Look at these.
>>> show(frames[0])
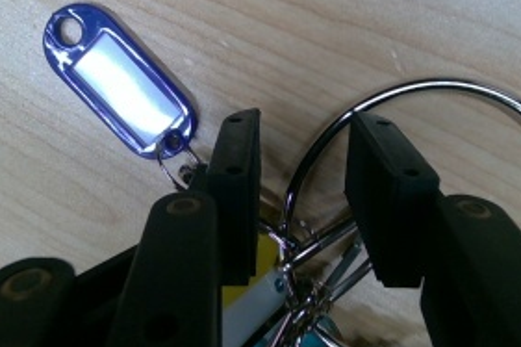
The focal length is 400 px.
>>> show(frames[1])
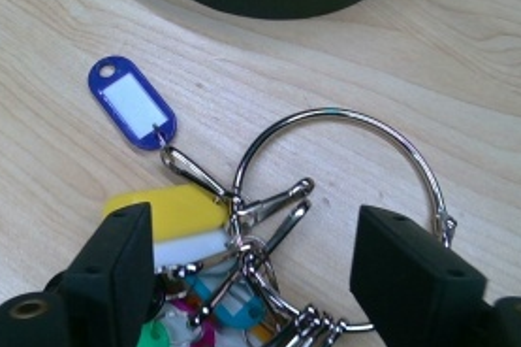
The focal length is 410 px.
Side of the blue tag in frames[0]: left.
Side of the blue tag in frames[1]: left.
